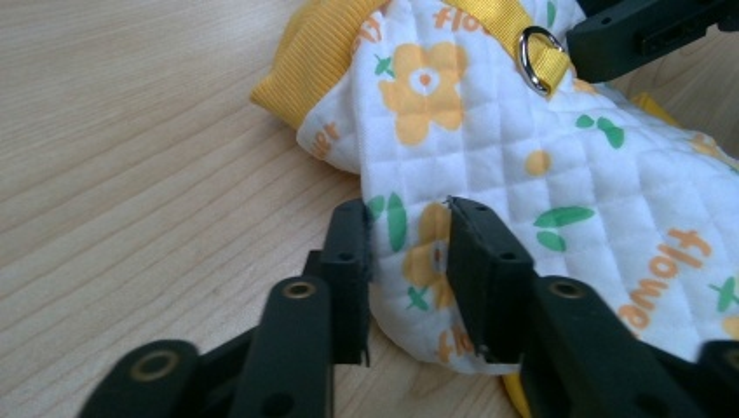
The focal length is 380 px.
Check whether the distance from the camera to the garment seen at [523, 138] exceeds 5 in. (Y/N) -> N
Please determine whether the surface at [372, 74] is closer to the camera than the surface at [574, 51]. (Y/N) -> Y
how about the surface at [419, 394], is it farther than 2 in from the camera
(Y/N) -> Y
